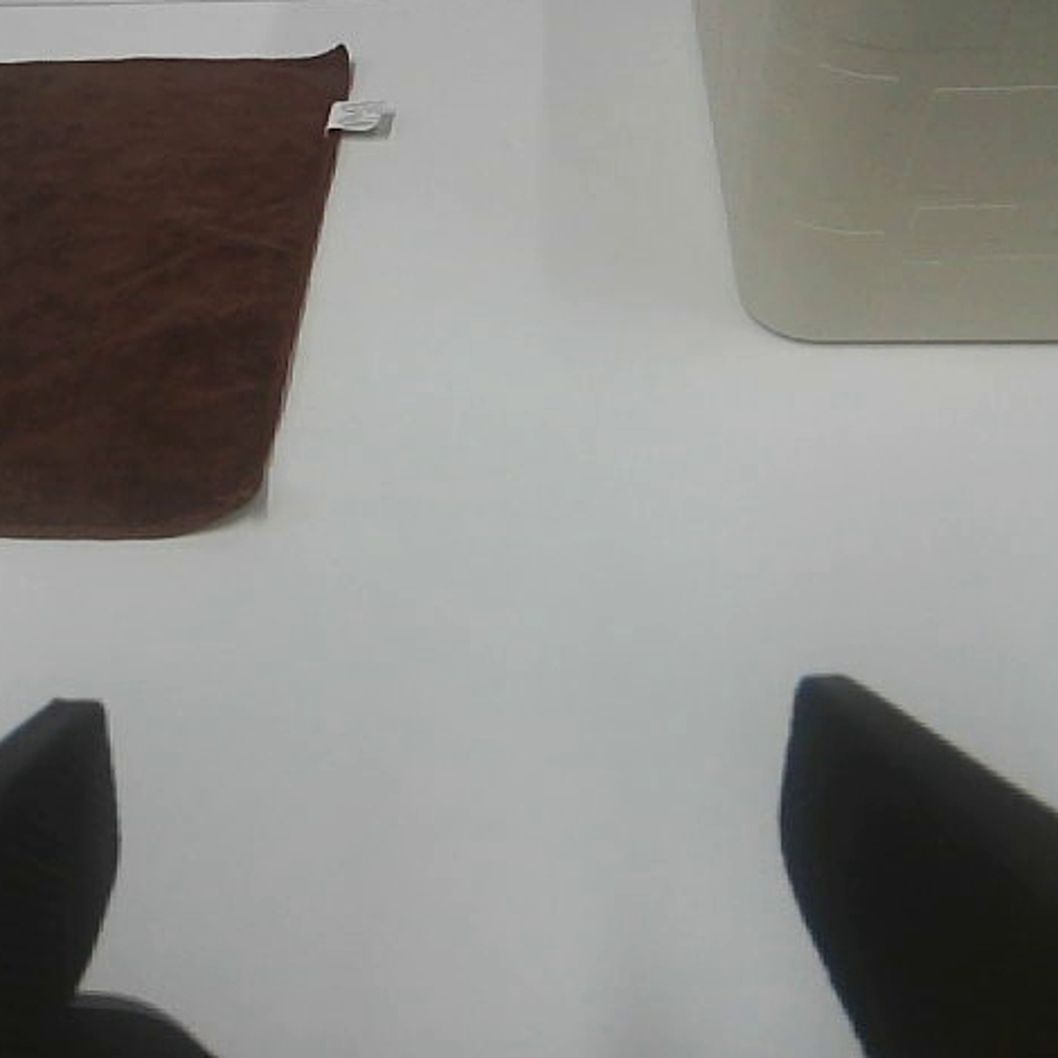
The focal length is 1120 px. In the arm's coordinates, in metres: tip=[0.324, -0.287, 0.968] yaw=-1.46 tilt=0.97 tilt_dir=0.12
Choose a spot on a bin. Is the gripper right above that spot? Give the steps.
Bin: pixel (930, 158)
Going straight down, the gripper lands: below the image
Error right in the image ~ 0.170 m
Error up in the image ~ 0.263 m
Image right, in the arm's axes = (cos(yaw), sin(yaw)) = (cos(-1.46), sin(-1.46)) = (0.111, -0.994)
Image up, in the arm's axes = (-sin(yaw), cos(yaw)) = (0.994, 0.111)
Move = error right * image right + error up * image up = 0.170 * (0.111, -0.994) + 0.263 * (0.994, 0.111) = (0.280, -0.140) m
New position = tip + move = (0.324, -0.287) + (0.280, -0.140) = (0.604, -0.427) m
Distance to move = sqrt(0.280**2 + (-0.140)**2) = 0.313 m
Lined up (within 0.02 m)? 0.313 >= 0.02, so no
